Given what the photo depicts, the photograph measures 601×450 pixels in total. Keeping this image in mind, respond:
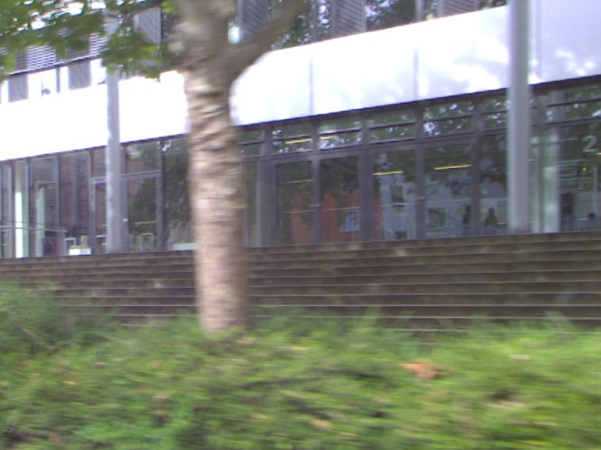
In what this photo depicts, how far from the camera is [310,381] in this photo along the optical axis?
496cm

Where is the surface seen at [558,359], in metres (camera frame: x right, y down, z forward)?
(1.68, 0.87, 5.18)

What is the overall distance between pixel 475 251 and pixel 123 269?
22.3 ft

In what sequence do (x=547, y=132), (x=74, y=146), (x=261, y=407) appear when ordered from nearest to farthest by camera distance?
(x=261, y=407) → (x=547, y=132) → (x=74, y=146)

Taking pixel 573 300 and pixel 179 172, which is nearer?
pixel 573 300

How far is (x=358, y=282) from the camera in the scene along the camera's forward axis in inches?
482

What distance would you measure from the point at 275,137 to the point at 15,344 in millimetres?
13354

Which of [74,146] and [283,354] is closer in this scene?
[283,354]

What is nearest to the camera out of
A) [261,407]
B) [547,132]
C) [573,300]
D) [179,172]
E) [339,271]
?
[261,407]

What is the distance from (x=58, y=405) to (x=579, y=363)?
3.52 m

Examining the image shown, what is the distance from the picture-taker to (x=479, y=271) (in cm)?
1189

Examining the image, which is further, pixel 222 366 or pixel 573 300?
pixel 573 300

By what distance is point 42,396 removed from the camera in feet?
17.9

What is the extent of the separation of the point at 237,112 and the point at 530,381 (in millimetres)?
2649

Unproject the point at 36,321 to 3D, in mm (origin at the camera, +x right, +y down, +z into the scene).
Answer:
(-2626, 912, 6942)

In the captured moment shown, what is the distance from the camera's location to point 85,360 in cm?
587

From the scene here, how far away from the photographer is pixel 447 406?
15.3 feet

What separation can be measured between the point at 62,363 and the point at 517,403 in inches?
139

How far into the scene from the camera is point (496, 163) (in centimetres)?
2687

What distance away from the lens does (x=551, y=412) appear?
173 inches

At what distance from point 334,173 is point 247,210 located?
21.9 meters

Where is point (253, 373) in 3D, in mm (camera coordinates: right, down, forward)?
(-320, 966, 4937)

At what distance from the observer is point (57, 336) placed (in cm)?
674
